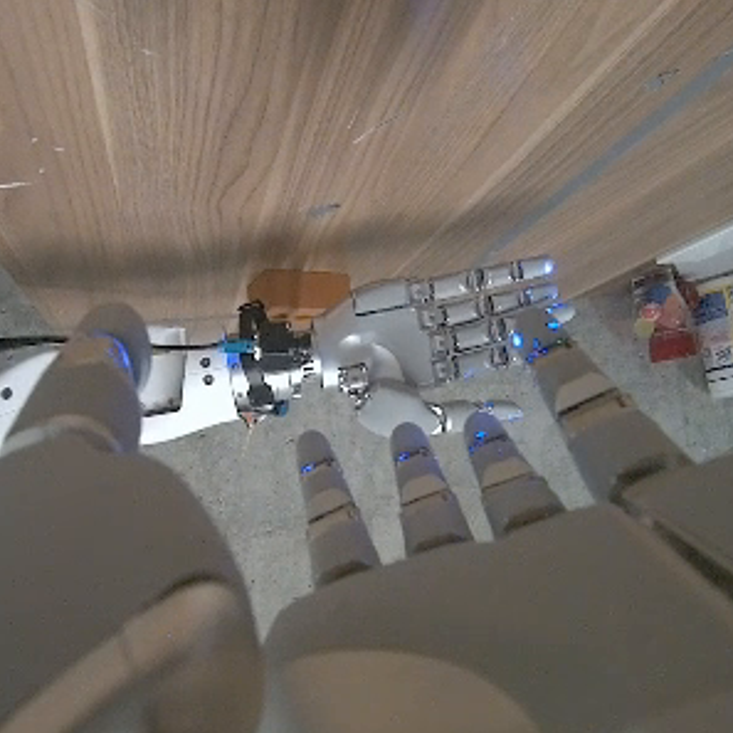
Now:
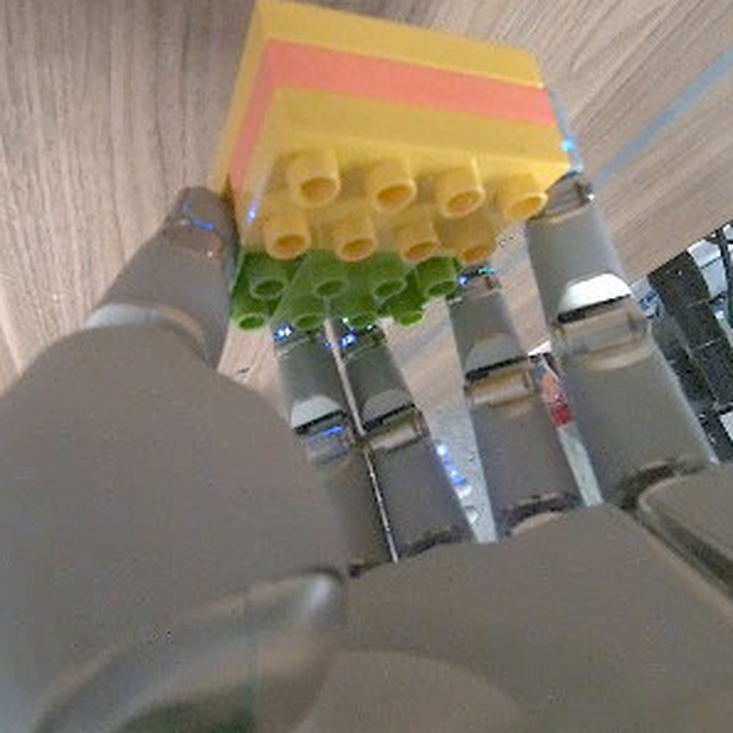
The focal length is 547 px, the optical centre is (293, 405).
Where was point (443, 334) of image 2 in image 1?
[562, 207]
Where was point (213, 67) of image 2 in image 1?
out of view
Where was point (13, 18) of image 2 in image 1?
out of view
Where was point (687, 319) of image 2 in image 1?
out of view
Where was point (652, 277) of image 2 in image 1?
out of view
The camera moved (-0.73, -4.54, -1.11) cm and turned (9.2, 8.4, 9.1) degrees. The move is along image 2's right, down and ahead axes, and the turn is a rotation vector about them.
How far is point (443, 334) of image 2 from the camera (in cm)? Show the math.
In image 1: (562, 207)
Lens distortion: small, but non-square pixels can throw off triangulation
Depth ≈ 55.6 cm
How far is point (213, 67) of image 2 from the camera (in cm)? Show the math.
In image 1: out of view, so can't triangulate
Depth ≈ 18.5 cm
